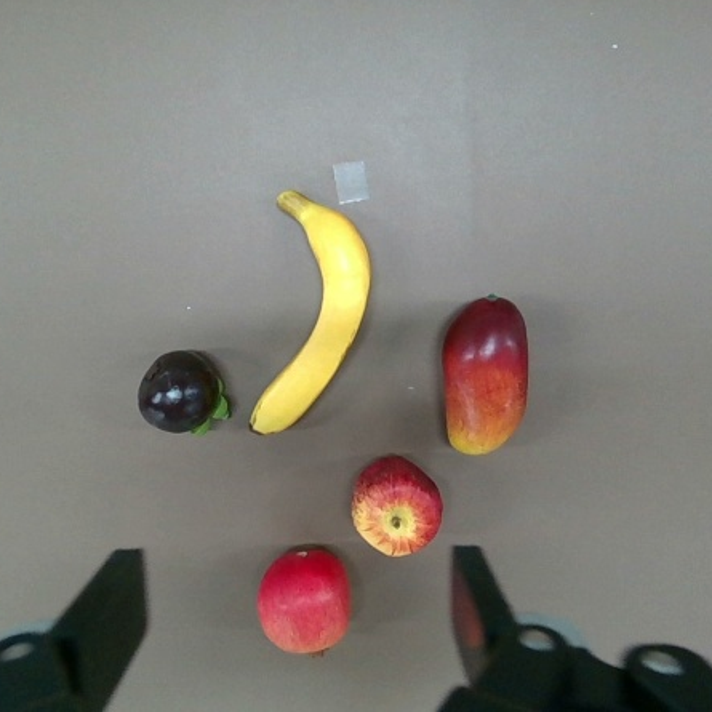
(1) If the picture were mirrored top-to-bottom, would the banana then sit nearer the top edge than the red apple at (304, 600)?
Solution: no
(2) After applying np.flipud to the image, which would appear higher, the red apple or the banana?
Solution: the red apple
